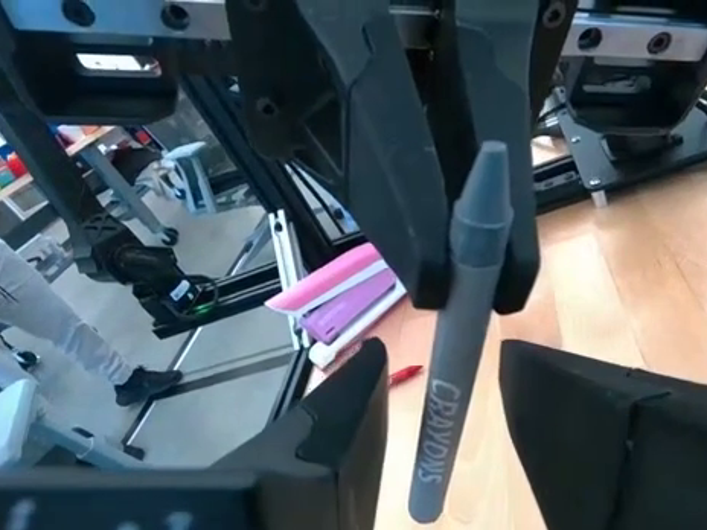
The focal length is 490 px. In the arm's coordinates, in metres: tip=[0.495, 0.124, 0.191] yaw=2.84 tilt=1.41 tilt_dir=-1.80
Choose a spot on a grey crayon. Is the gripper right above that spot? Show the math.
Grey crayon: pixel (456, 305)
Where the gripper would land: (457, 353)
Error right in the image ≈ 0.010 m
Error up in the image ≈ -0.025 m (measured parallel to the ground, though from here the point appears above the landing spot)
Image right, in the arm's axes = (cos(yaw), sin(yaw)) = (cos(2.84), sin(2.84)) = (-0.955, 0.297)
Image up, in the arm's axes = (-sin(yaw), cos(yaw)) = (-0.297, -0.955)
Move = error right · image right + error up · image up = 0.010 · (-0.955, 0.297) + (-0.025) · (-0.297, -0.955) = (-0.002, 0.027) m
Target = tip + move = (0.495, 0.124) + (-0.002, 0.027) = (0.493, 0.151) m
Distance to move = √((-0.002)² + 0.027²) = 0.027 m
Lined up (within 0.02 m)? 0.027 ≥ 0.02, so no
